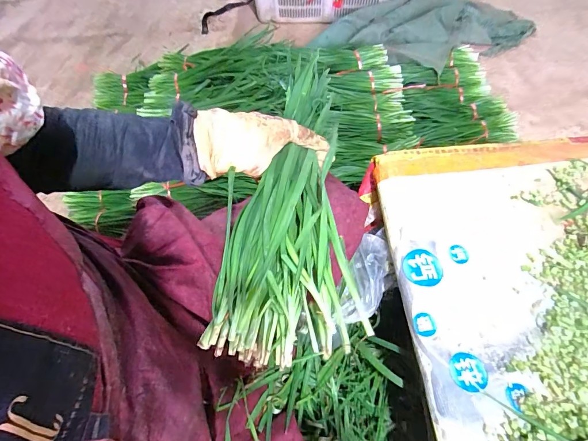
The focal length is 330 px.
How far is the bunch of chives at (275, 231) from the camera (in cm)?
36.2
